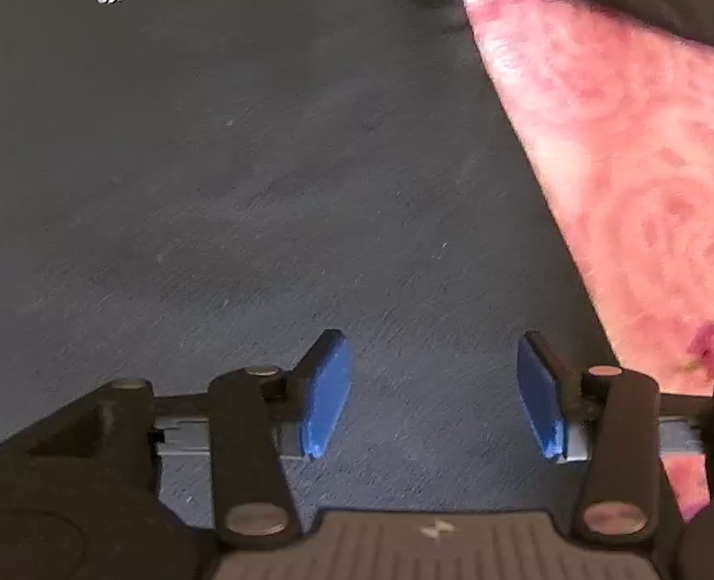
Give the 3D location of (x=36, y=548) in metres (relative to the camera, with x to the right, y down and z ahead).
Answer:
(-0.038, 0.031, 0.060)

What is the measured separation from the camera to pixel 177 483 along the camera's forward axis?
0.688 feet

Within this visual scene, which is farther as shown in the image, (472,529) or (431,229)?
(431,229)

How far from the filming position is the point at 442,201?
0.24m

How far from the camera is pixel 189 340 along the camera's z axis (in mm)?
223

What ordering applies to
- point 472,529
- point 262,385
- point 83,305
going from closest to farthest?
point 472,529
point 262,385
point 83,305

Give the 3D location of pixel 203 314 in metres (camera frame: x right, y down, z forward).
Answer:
(-0.058, 0.010, 0.224)

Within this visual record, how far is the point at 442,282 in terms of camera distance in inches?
9.34

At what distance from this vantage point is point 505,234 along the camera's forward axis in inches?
9.52

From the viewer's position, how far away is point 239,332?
8.87 inches

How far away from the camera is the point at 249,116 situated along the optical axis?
9.10 inches

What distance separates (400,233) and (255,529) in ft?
0.59

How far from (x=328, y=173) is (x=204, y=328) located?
0.08 m

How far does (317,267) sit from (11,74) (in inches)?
6.13

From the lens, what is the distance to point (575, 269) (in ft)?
0.81

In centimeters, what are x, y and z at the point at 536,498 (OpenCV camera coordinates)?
(7.2, 8.9, 23.7)

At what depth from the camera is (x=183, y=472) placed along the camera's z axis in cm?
21.0

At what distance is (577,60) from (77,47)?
22.5cm

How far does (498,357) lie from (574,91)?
127mm

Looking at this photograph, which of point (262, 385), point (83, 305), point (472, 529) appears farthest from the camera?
point (83, 305)

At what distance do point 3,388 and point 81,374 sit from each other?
0.119 feet

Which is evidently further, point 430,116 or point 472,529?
point 430,116

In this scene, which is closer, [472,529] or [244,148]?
[472,529]
